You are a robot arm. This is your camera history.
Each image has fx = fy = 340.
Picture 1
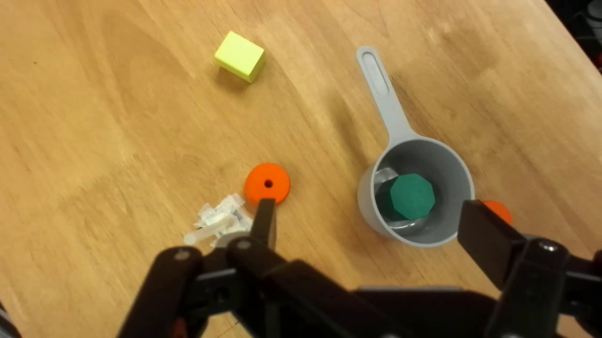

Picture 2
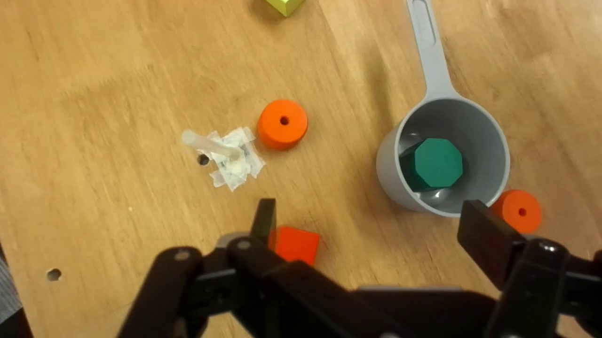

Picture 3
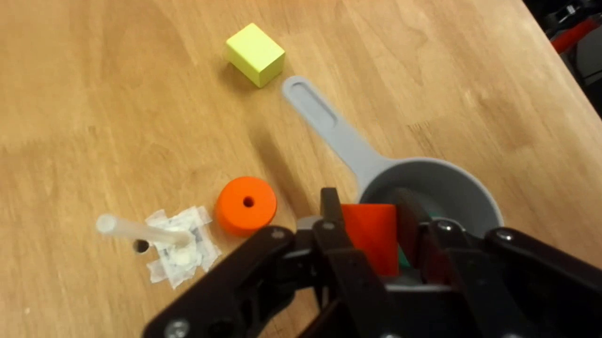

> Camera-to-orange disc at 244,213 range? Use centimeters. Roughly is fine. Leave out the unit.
22
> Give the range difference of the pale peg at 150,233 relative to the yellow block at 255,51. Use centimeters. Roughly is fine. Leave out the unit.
-9
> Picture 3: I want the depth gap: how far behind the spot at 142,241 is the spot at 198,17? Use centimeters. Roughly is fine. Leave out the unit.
7
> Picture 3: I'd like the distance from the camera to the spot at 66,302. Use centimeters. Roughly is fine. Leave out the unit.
20
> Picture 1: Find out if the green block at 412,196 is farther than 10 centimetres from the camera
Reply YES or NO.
YES.
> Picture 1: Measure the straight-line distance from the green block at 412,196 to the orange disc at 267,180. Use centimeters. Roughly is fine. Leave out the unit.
12
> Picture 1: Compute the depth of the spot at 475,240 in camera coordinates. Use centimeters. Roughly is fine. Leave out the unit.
15
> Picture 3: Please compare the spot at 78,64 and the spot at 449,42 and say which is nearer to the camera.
spot at 78,64
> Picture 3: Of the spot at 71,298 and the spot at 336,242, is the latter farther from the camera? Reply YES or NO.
NO.
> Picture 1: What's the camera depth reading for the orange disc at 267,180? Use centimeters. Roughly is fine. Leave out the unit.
29
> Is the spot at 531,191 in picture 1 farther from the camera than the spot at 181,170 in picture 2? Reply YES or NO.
YES.
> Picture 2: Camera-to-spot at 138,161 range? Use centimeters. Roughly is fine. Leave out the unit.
27
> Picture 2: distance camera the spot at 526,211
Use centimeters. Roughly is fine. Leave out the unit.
28
